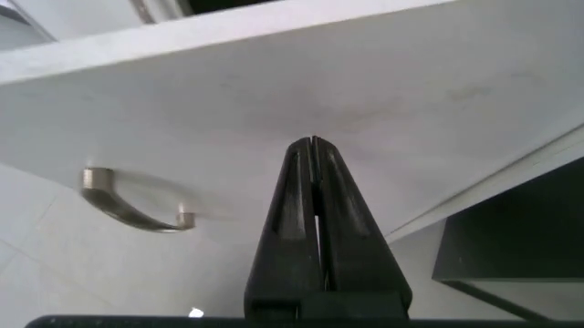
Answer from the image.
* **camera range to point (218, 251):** 96.6 cm
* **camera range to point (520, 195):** 61.3 cm
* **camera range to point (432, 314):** 80.8 cm
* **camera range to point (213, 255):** 96.4 cm
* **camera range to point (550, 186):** 52.6 cm
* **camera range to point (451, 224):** 88.0 cm
